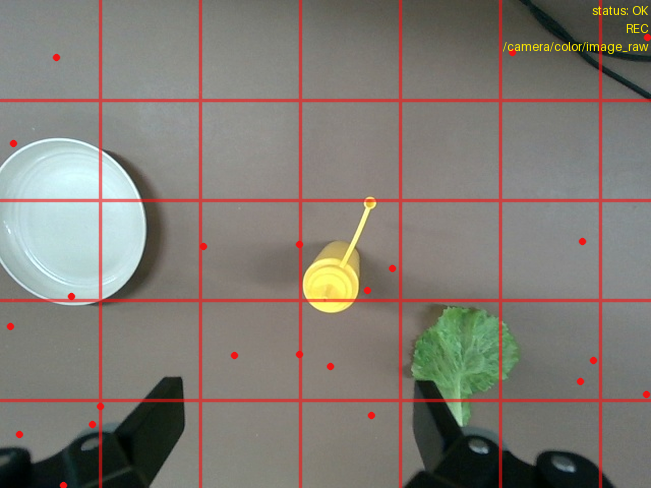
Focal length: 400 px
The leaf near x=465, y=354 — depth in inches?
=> 17.9 inches
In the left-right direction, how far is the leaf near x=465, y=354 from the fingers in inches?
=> 6.8 inches to the right
